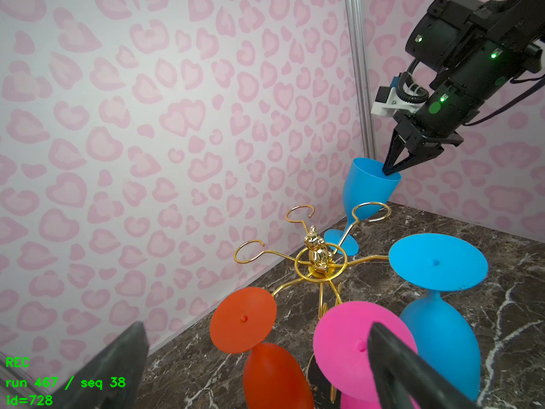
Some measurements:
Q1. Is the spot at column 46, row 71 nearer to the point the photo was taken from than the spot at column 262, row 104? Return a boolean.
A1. true

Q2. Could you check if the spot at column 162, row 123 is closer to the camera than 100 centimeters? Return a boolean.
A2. true

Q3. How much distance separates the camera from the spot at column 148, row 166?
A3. about 54.6 centimeters

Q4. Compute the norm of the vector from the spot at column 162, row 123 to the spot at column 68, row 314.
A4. about 49.0 centimeters

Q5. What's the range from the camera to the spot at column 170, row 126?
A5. about 55.5 centimeters

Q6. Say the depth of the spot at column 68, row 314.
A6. about 52.0 centimeters

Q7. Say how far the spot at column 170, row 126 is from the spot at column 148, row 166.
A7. about 10.8 centimeters

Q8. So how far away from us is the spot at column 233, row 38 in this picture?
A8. about 59.0 centimeters

